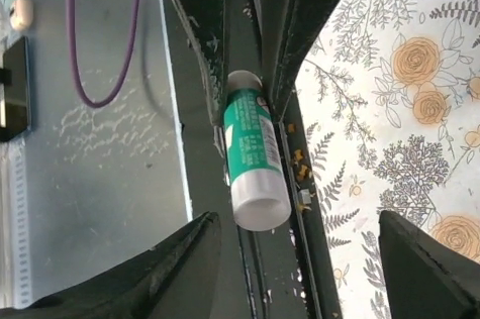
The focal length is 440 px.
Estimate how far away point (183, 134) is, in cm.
48.7
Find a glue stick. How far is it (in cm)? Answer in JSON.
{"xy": [260, 192], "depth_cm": 14.3}
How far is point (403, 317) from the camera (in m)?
0.12
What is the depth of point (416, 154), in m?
0.35
